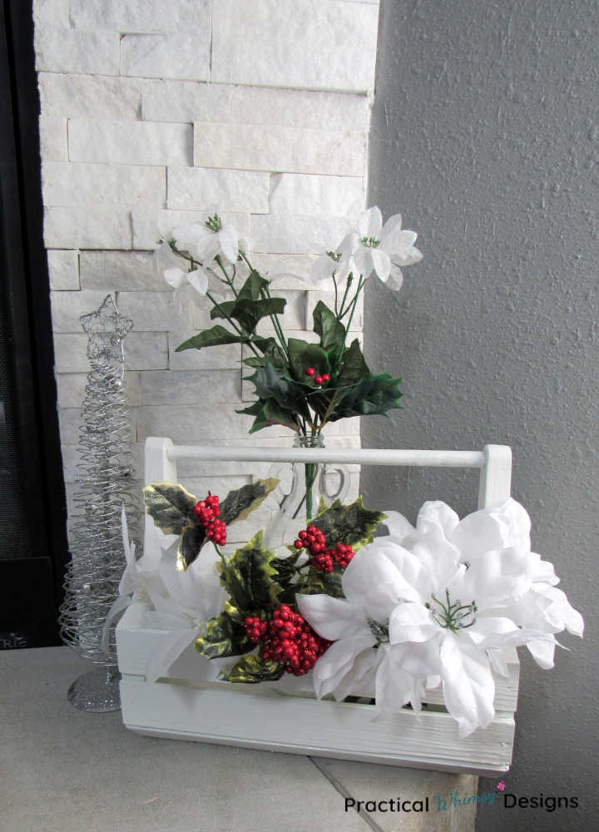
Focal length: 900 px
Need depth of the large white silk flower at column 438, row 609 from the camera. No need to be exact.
63 cm
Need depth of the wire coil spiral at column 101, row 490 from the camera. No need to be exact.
79 cm
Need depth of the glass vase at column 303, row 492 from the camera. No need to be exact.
78 cm
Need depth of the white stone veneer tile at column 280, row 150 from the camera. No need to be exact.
83 cm
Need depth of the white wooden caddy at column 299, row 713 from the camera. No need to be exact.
69 cm
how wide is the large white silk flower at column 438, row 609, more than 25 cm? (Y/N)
N
